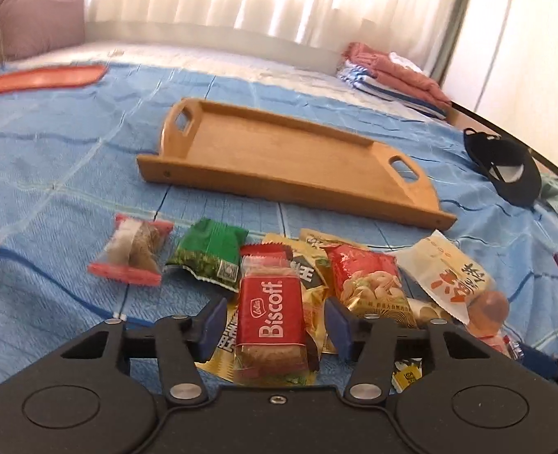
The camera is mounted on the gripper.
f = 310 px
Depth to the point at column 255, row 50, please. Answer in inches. I'd estimate 59.7 in.
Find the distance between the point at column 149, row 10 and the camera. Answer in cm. Somewhere near 127.0 cm.
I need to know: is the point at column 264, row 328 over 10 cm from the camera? Yes
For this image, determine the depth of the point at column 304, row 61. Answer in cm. About 159.1 cm from the camera.
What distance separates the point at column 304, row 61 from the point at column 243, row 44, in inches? My estimate is 14.4 in.
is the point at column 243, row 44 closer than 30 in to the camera No
